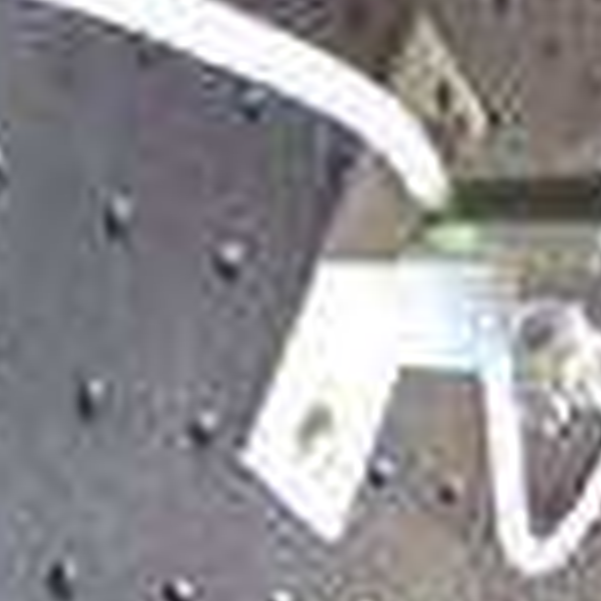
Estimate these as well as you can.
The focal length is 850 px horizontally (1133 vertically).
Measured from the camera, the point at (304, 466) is 180 mm away.
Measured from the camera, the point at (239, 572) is 173 mm away.
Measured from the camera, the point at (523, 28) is 235 mm away.
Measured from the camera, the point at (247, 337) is 174 mm away.
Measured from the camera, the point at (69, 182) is 148 mm away.
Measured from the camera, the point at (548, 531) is 247 mm away.
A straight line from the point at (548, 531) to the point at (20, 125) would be 179 mm long.
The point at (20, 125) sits 141 mm from the camera.
